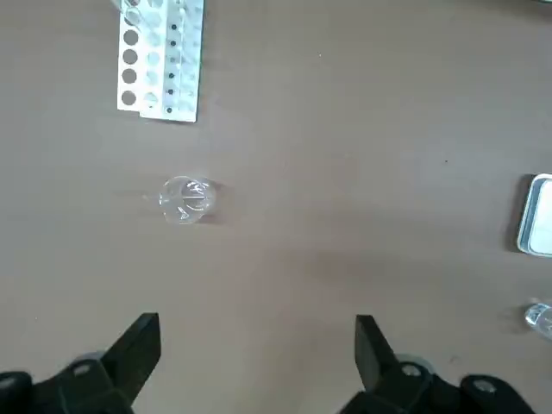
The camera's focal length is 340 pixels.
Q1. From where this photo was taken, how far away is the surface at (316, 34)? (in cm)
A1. Depth: 59.1 cm.

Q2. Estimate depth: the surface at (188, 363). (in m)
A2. Close to 0.668 m.

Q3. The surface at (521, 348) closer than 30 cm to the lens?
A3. no

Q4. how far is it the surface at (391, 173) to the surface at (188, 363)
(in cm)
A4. Just about 54.3 cm.

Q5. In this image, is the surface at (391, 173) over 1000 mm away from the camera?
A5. no

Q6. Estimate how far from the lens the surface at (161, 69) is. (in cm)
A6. About 50.5 cm.

